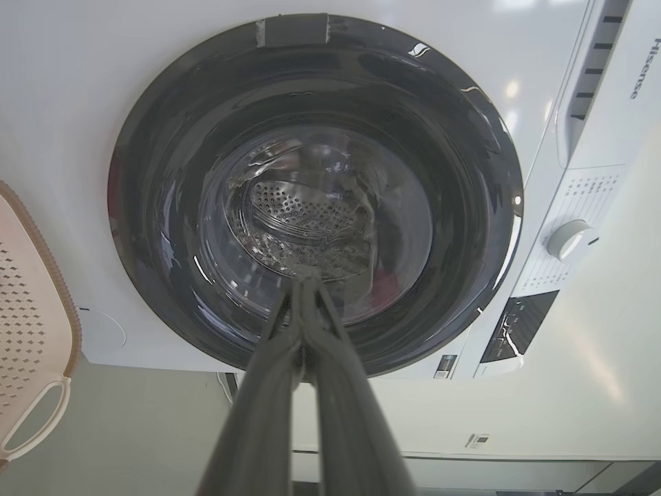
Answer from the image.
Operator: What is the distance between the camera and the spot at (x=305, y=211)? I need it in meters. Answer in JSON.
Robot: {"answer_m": 0.439}
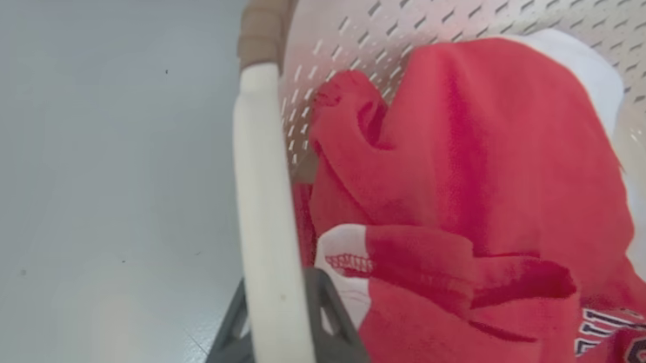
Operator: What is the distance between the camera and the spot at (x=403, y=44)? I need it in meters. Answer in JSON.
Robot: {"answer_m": 0.181}
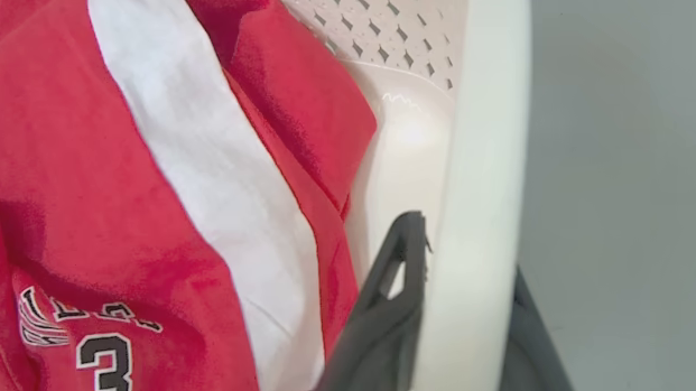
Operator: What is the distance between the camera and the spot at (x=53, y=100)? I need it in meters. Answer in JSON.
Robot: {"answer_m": 0.185}
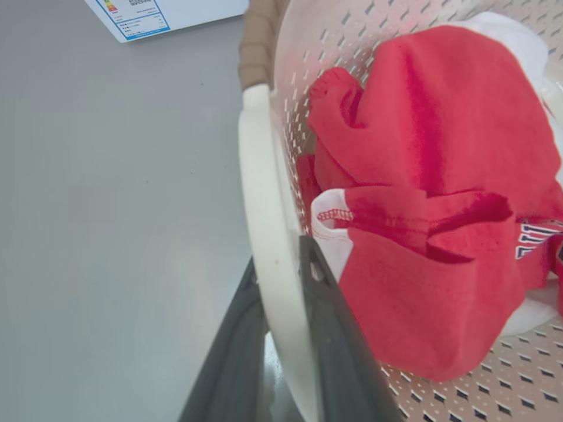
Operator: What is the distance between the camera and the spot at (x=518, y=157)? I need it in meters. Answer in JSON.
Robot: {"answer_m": 0.145}
